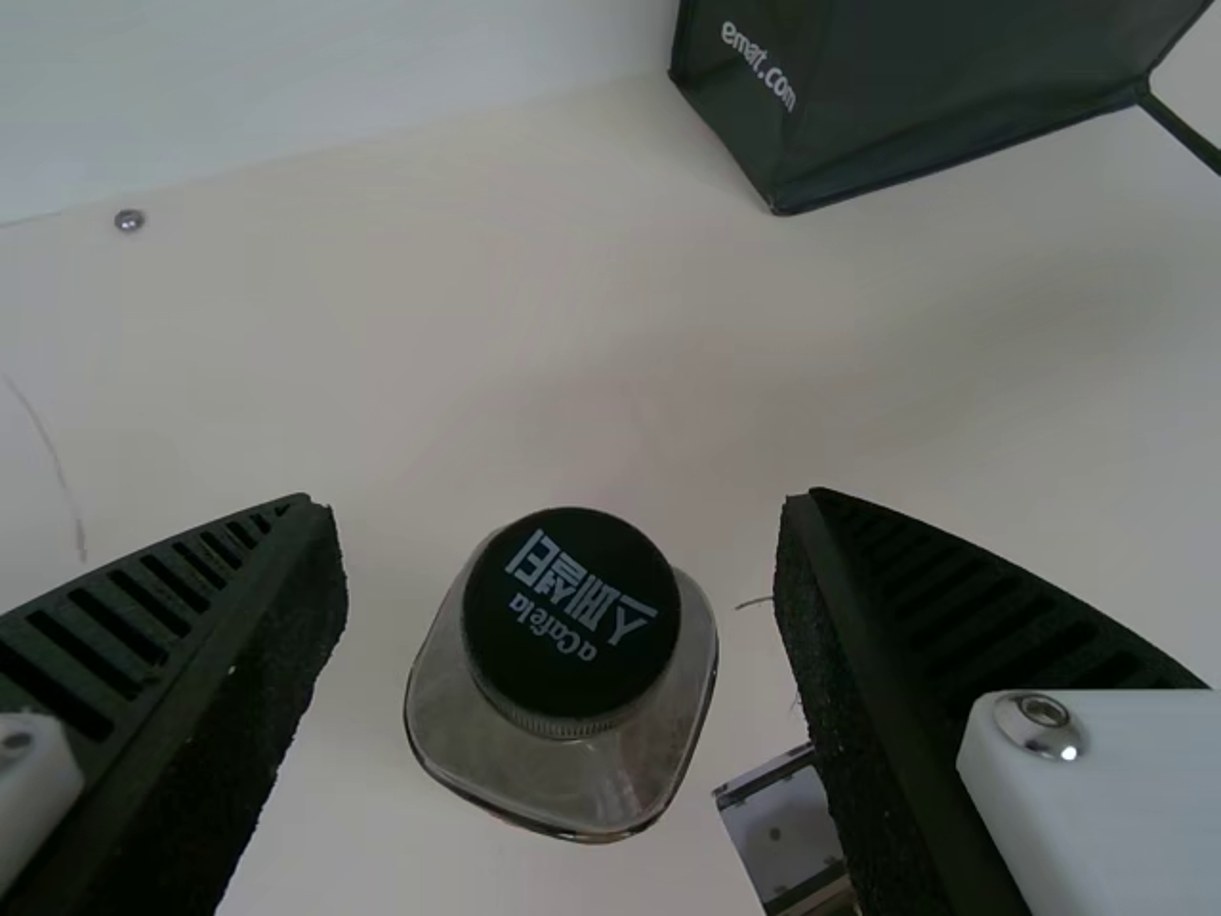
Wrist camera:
Horizontally in the photo, is the path from the dark bag located at (836,100) to the thin scratch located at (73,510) to the right or to the left?
left

Based on the photo, is the cap located at (569,600) too wide to grip with fingers that open to 2 inches? Return a boolean.
false

Given that the dark bag located at (836,100) won't move, must the cap located at (569,600) go left or right to reach it?
right

If the cap located at (569,600) stays put, does the thin scratch need a nudge closer to the camera or farther from the camera to meet it?
closer

The cap located at (569,600) remains still. In the picture, must the dark bag located at (836,100) travel down or up to get to it?
down

Depth relative to the camera, the dark bag located at (836,100) vs the cap located at (569,600): closer or farther?
farther

With the thin scratch as the reference, is the dark bag located at (836,100) down or up on screen?
up

